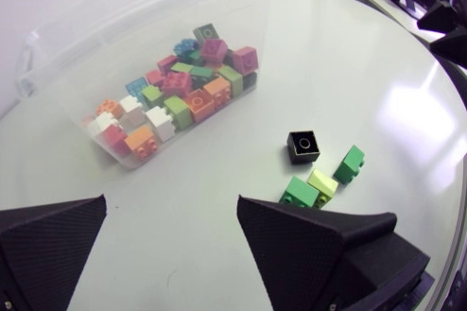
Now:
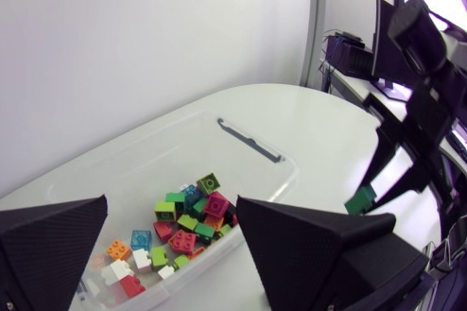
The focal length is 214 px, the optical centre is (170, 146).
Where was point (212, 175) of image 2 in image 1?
[210, 25]
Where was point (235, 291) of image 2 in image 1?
[245, 143]
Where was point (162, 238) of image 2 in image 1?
[153, 84]
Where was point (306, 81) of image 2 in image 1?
out of view
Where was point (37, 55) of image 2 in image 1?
out of view
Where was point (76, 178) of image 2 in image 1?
[58, 22]
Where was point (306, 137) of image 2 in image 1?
[319, 19]
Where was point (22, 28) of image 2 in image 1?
out of view
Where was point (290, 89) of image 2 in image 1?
out of view
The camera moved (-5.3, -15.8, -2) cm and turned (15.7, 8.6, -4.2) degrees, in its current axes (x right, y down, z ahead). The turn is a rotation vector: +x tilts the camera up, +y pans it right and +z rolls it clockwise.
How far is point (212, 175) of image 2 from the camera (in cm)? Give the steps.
Same point in image 1: (210, 25)
Lens distortion: too large to triangulate
Depth by eye ≈ 38.1 cm
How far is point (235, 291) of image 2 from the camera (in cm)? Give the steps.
Same point in image 1: (245, 143)
Lens distortion: too large to triangulate
Depth by eye ≈ 27.1 cm
